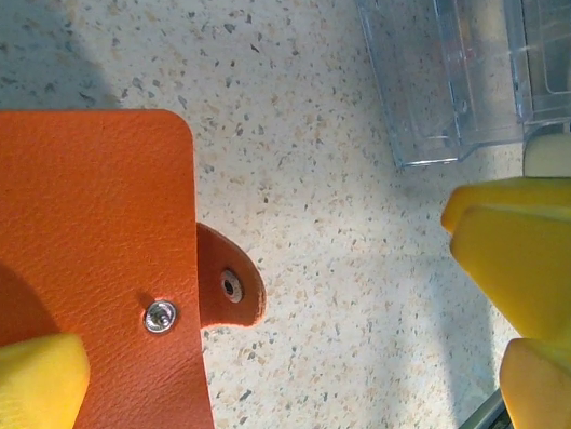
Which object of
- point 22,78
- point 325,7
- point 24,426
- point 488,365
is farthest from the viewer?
point 488,365

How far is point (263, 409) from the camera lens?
6.42 inches

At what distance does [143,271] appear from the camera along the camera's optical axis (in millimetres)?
98

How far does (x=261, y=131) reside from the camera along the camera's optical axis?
0.154 m

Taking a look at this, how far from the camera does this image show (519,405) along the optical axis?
87 millimetres

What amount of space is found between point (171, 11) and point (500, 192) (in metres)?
0.121

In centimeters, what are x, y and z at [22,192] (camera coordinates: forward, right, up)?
(8.2, -5.2, 0.4)

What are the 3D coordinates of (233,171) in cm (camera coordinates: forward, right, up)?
(14.6, -1.8, 1.5)

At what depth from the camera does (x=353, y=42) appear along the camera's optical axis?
0.188 metres

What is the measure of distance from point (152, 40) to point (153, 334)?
0.083m

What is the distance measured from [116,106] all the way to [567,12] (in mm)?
219

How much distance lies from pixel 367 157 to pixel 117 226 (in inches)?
5.32

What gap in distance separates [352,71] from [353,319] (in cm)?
11.5

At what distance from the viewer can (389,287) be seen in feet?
0.724

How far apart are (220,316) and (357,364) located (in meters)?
0.108

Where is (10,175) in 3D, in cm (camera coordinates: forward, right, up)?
(8.1, -5.3, 0.8)

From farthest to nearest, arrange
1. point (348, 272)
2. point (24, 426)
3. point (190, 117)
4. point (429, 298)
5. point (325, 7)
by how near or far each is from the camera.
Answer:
1. point (429, 298)
2. point (348, 272)
3. point (325, 7)
4. point (190, 117)
5. point (24, 426)

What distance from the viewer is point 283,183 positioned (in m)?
0.163

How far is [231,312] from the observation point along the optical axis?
0.119 metres

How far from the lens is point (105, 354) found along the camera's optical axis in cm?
9.5

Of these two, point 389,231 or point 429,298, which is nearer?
point 389,231

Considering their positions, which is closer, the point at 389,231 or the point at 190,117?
the point at 190,117
